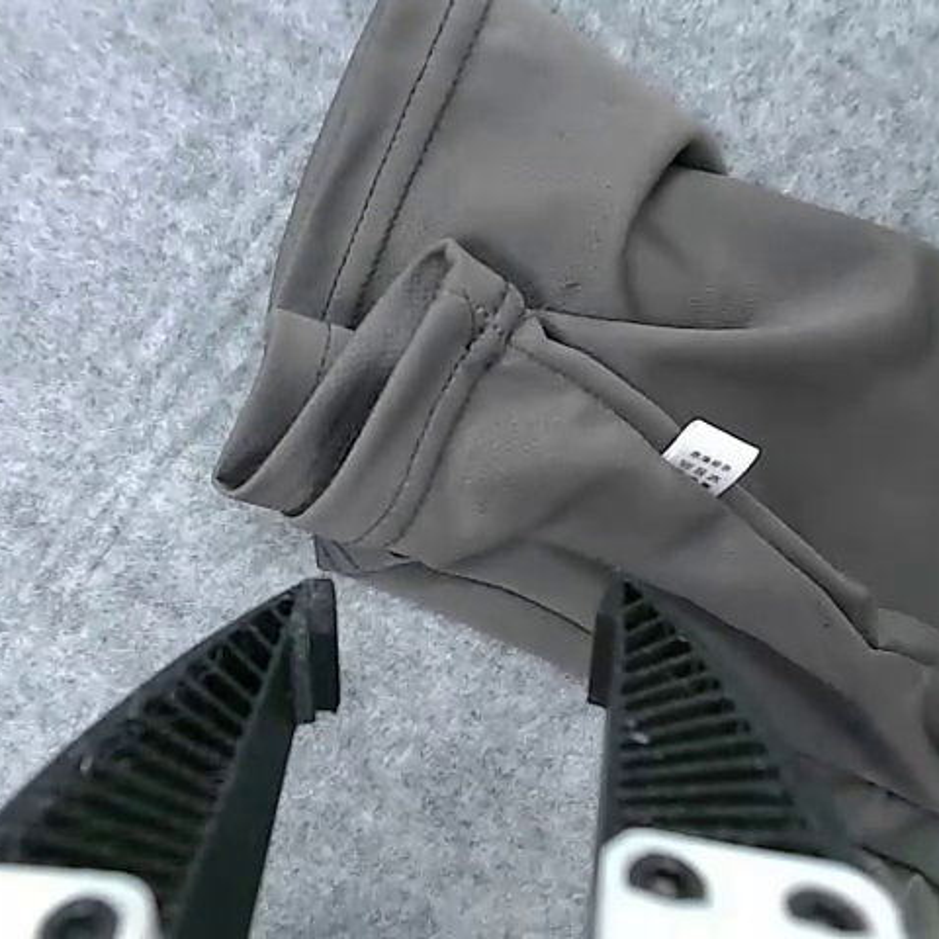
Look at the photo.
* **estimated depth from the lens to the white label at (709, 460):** 7.0 in
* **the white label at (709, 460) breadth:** 0.4 in
